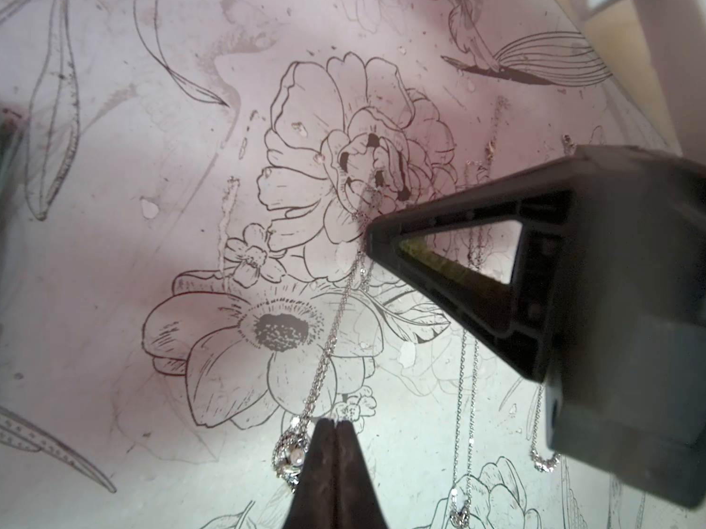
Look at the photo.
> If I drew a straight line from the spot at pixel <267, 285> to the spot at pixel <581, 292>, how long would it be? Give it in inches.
4.1 inches
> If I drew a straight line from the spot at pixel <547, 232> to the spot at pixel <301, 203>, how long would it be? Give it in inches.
3.5 inches
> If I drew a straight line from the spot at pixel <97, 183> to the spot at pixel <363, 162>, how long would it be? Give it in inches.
4.1 inches
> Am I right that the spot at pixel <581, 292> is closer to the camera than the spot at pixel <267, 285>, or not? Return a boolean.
true
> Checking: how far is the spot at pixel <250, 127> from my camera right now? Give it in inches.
4.9 inches
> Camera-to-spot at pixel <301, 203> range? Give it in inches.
5.3 inches
